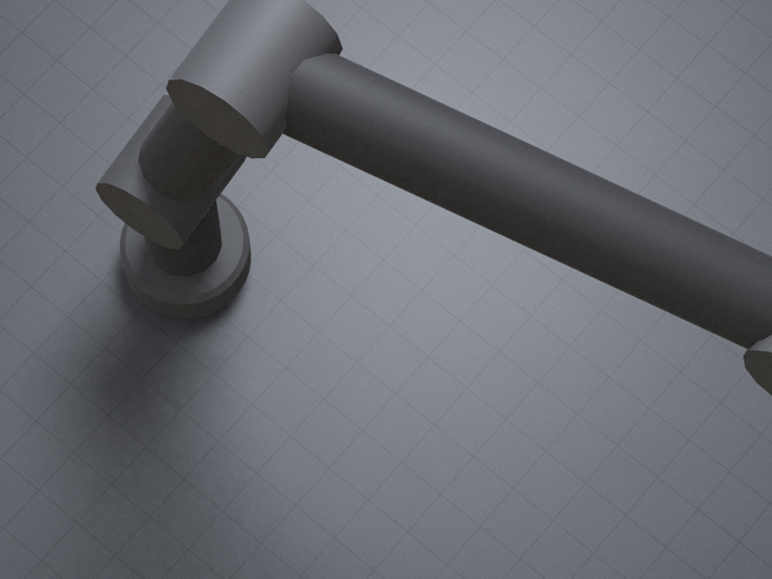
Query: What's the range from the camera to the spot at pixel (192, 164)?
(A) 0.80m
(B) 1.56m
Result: B
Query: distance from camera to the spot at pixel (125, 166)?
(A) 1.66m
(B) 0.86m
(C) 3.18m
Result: A
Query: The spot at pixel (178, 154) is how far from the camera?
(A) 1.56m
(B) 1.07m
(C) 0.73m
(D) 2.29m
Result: A
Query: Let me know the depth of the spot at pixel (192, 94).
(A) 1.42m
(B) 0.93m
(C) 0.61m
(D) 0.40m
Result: A
